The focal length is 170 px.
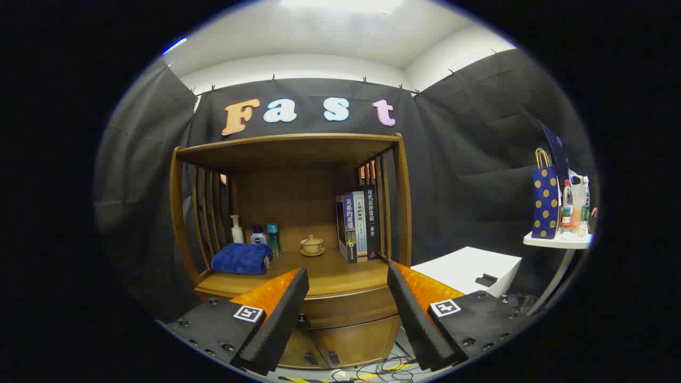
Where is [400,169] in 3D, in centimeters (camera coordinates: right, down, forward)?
(14.2, -8.6, 43.1)

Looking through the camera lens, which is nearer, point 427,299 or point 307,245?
point 427,299

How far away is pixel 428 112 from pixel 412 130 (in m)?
0.31

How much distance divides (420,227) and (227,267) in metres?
1.27

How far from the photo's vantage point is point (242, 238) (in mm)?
618

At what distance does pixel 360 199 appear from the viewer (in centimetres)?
56.3

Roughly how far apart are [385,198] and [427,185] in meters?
0.96

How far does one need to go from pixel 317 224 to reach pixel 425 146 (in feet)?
3.96

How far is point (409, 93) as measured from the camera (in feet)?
4.38

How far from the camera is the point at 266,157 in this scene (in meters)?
0.48

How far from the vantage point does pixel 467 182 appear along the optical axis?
108.2cm

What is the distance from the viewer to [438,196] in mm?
1321

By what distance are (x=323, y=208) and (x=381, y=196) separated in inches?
11.41

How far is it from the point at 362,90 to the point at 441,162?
95.4 centimetres

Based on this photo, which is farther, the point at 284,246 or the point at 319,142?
the point at 284,246

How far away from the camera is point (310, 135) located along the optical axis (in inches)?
15.23

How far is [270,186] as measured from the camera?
2.297ft

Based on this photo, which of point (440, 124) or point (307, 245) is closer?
point (307, 245)

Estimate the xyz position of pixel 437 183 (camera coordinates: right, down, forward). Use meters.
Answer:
(0.769, -0.144, 1.326)

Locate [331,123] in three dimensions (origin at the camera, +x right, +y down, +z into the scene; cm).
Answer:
(-9.6, -57.9, 107.1)

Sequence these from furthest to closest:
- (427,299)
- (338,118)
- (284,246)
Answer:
(338,118), (284,246), (427,299)

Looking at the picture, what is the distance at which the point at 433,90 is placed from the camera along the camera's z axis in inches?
46.54

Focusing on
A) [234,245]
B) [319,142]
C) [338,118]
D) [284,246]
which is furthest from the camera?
[338,118]
